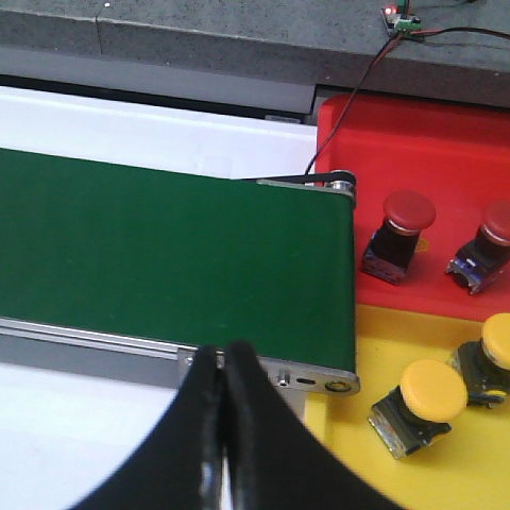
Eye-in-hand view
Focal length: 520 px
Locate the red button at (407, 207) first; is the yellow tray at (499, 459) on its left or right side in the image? right
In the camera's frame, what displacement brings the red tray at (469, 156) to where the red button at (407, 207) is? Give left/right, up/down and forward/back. 11.4 cm left, then 6.2 cm down, then 14.9 cm back
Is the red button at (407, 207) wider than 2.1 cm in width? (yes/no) yes
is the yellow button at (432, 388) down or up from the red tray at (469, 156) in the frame down
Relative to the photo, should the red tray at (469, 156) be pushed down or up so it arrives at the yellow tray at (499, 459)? down
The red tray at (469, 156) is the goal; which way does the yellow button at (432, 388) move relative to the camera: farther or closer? farther
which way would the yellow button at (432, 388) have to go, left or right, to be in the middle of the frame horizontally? left
